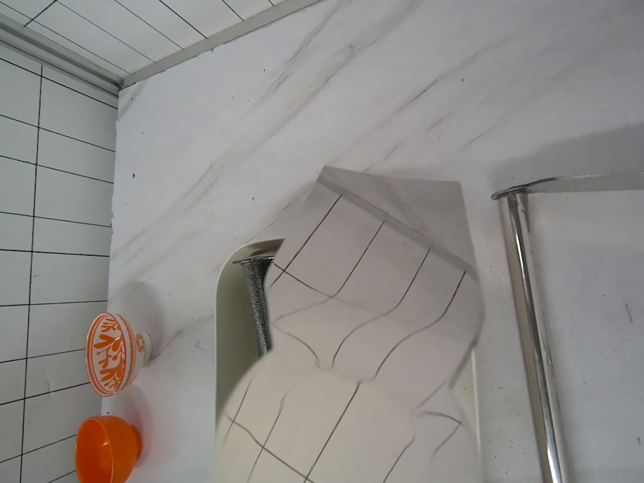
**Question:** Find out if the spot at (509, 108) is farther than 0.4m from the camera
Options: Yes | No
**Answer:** No

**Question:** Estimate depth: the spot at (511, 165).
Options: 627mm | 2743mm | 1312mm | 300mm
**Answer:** 300mm

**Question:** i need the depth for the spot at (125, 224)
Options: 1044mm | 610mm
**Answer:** 610mm

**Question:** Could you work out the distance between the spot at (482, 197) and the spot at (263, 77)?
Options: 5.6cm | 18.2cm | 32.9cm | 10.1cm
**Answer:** 32.9cm

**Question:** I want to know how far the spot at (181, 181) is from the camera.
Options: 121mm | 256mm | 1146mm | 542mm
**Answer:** 542mm

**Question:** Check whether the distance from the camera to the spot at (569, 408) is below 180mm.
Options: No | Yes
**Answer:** No

